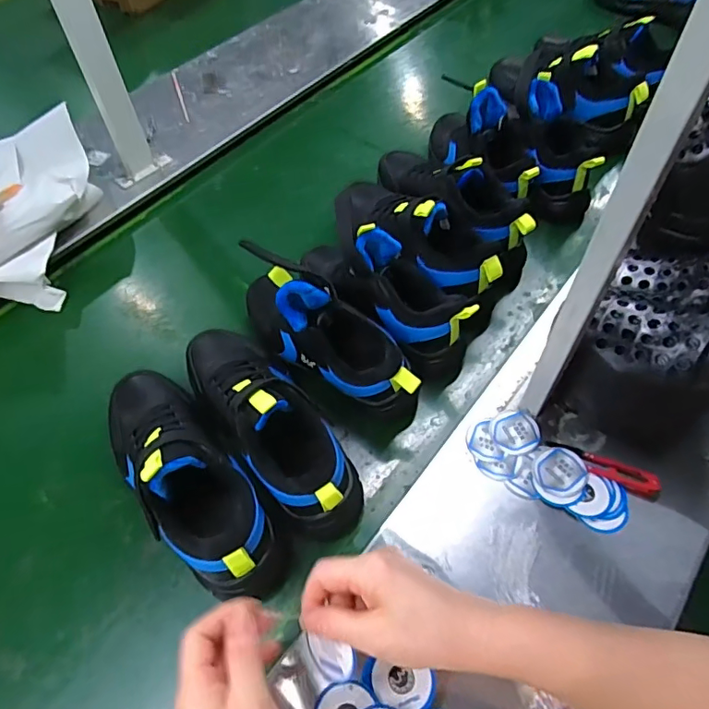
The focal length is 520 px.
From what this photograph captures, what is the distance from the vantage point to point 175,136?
0.85 metres

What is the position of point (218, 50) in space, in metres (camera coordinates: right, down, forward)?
(-0.264, -0.590, 1.005)

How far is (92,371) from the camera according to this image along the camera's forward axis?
642mm

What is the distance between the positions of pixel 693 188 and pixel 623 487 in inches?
12.37

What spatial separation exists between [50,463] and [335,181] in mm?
550

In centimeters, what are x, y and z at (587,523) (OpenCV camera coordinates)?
(21.5, 15.6, 47.8)

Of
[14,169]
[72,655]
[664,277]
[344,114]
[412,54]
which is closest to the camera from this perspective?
[72,655]

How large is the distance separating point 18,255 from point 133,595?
449mm

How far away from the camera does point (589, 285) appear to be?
377mm

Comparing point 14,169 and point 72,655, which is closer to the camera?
point 72,655

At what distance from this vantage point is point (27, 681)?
450mm

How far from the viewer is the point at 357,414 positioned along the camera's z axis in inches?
22.96

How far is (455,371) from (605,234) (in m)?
0.30

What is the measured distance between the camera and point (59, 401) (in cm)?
62.0

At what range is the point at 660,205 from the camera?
0.56 metres

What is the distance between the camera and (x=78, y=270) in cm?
72.3

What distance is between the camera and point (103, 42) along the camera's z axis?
2.152 ft

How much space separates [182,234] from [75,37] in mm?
262

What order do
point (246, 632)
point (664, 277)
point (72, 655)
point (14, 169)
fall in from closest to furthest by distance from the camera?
point (246, 632)
point (72, 655)
point (664, 277)
point (14, 169)

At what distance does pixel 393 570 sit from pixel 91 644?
0.32 m

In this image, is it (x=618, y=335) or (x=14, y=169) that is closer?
(x=618, y=335)

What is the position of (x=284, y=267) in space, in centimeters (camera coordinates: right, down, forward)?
(-6.9, -8.6, 51.4)

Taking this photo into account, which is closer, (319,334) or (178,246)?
(319,334)
